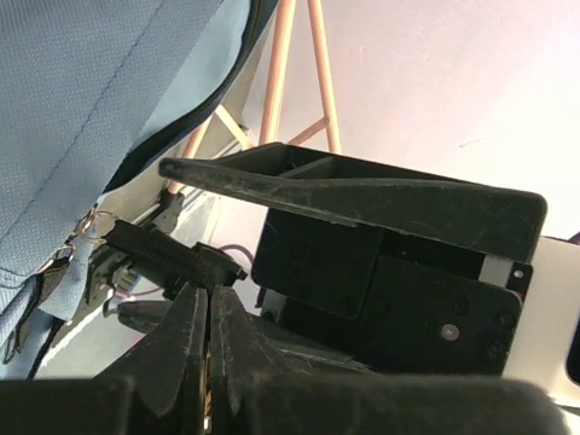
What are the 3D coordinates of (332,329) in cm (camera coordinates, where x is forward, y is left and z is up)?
(21.0, -1.6, -4.4)

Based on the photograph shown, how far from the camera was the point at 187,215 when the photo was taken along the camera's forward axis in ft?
2.68

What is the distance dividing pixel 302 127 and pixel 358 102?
0.325ft

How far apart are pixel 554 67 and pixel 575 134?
93 millimetres

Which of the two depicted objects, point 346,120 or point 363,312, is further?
point 346,120

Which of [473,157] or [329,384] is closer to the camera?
[329,384]

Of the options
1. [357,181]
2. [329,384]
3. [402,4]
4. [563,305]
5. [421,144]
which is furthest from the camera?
[421,144]

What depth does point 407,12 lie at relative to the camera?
71.2cm

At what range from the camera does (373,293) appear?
206mm

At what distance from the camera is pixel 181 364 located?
3.13 inches

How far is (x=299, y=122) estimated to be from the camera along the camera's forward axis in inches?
33.32

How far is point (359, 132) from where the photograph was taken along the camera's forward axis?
0.82 meters

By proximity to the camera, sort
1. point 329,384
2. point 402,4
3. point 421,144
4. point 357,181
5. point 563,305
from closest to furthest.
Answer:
1. point 329,384
2. point 357,181
3. point 563,305
4. point 402,4
5. point 421,144

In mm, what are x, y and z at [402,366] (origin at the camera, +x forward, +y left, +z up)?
(198, -40, -55)

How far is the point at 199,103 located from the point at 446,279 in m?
0.24

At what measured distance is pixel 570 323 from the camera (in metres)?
0.19

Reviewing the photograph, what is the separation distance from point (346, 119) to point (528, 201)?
0.65 metres

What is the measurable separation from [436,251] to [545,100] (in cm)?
59.8

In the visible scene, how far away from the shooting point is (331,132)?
0.63m

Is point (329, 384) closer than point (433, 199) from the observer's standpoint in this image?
Yes

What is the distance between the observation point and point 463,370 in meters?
0.19

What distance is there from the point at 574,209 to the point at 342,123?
336 millimetres

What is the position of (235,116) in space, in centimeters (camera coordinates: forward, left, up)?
(79.1, 8.5, 15.3)
